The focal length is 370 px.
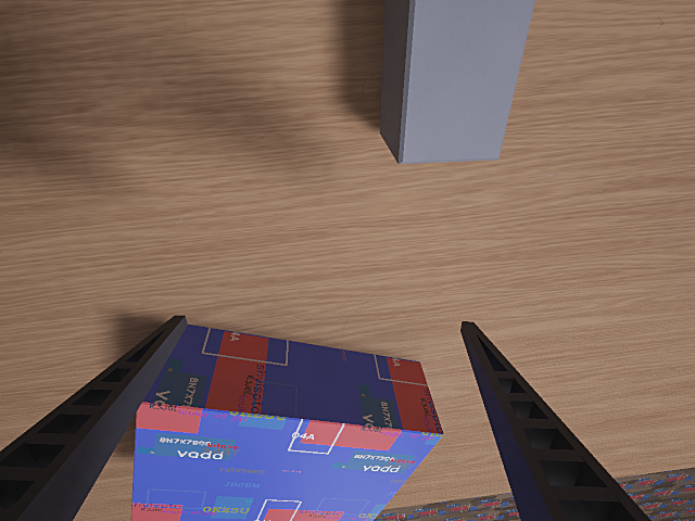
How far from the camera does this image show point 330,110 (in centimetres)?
17.6

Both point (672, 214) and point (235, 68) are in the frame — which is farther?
point (672, 214)

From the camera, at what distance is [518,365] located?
0.986 feet

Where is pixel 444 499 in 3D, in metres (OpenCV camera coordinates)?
(0.114, 0.280, 0.431)

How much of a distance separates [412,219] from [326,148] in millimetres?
65

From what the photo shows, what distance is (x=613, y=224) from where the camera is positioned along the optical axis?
22.9 cm

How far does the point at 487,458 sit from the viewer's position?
0.38 meters

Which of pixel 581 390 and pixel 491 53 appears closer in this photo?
pixel 491 53

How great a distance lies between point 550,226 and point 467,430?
0.22 meters

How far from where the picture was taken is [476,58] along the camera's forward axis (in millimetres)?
126

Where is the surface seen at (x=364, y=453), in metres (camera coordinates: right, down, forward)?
(0.011, 0.125, 0.239)

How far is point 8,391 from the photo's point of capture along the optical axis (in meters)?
0.26

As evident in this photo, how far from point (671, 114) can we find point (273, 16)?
0.676ft

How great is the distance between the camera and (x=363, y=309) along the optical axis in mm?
250

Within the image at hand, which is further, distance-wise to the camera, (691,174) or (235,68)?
(691,174)

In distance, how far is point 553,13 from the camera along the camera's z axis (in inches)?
6.37

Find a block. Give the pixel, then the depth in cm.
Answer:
[450,76], 12.9 cm

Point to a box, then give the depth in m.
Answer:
[277,431], 0.216 m

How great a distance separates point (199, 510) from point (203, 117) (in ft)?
0.86
